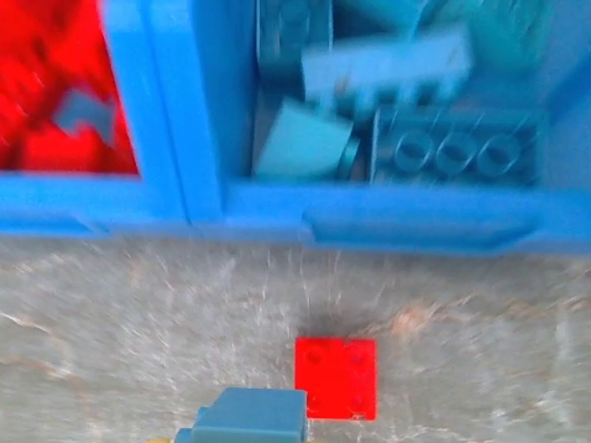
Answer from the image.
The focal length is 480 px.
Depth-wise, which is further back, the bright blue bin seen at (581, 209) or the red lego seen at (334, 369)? the red lego
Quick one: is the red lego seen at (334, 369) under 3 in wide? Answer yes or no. yes
